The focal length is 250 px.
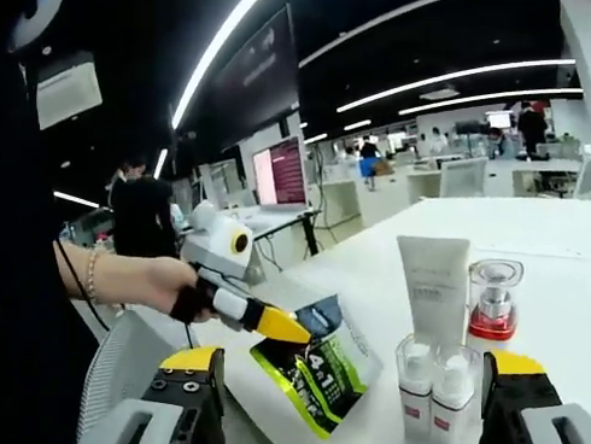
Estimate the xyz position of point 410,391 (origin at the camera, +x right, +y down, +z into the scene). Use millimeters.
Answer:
(81, 129, 147)

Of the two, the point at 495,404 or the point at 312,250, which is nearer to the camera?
the point at 495,404

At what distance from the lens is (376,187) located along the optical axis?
2.854 meters

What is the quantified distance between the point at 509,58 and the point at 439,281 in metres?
5.065

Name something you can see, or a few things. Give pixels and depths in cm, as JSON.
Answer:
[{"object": "white tube", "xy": [432, 284], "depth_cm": 17.2}, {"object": "perfume bottle", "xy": [492, 302], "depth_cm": 12.6}]

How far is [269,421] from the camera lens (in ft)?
0.771

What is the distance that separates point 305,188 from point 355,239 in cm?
23.9

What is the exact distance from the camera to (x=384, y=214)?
287.5 cm

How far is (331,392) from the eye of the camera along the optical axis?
0.194 meters

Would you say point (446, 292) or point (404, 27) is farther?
point (404, 27)

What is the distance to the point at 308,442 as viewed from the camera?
0.639 feet

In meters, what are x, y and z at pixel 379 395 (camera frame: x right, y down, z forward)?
(0.088, 0.201, 0.233)

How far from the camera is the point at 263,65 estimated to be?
0.698 m

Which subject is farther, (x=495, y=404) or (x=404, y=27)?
(x=404, y=27)

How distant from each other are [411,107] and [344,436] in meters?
6.149

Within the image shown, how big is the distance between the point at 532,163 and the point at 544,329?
2689 mm

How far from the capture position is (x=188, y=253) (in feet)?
0.910

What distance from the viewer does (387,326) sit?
356 millimetres
